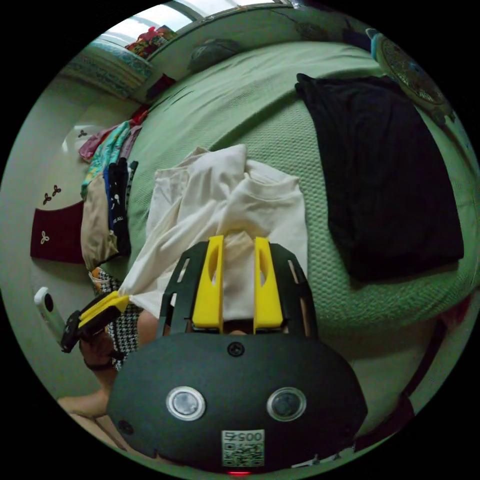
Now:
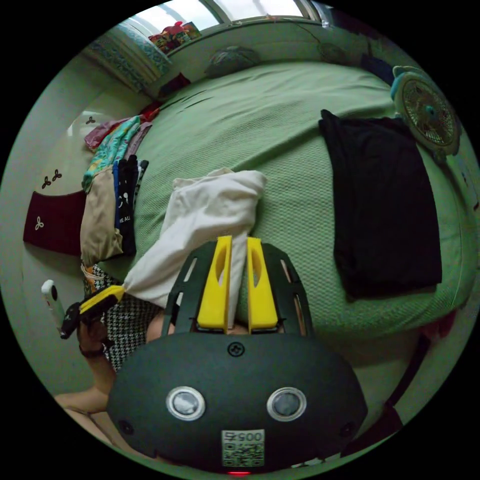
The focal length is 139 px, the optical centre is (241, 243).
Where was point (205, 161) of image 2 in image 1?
[185, 149]
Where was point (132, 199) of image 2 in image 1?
[123, 200]
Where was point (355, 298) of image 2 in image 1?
[362, 283]
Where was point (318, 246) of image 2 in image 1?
[309, 218]
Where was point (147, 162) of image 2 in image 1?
[136, 162]
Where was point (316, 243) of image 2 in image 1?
[305, 214]
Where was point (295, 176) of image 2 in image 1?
[274, 143]
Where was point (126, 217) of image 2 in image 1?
[118, 217]
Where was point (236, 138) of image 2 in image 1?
[214, 120]
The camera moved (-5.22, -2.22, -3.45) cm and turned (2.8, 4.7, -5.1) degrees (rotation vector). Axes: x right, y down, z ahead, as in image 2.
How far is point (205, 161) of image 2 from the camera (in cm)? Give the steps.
Match in image 1: (185, 149)
Lens distortion: too large to triangulate
Depth: about 33.8 cm
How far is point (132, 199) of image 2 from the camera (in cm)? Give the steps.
Match in image 1: (123, 200)
Lens distortion: too large to triangulate
Depth: about 39.1 cm
